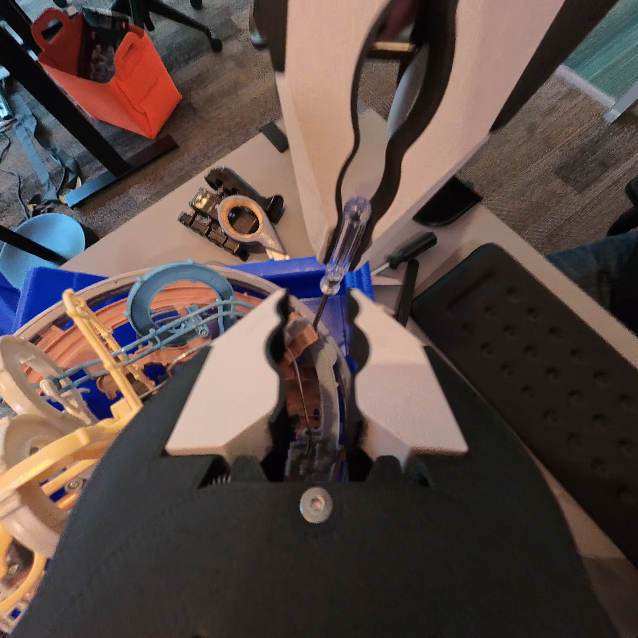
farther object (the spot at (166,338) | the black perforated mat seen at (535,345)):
the black perforated mat seen at (535,345)
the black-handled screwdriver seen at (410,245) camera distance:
25.3 centimetres
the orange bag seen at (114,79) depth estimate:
106.2 centimetres
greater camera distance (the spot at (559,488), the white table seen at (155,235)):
the white table seen at (155,235)
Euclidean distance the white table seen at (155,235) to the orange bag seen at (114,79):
132.0 centimetres
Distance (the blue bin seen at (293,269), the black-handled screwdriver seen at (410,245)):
11.9 centimetres
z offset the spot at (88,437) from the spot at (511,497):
3.4 centimetres
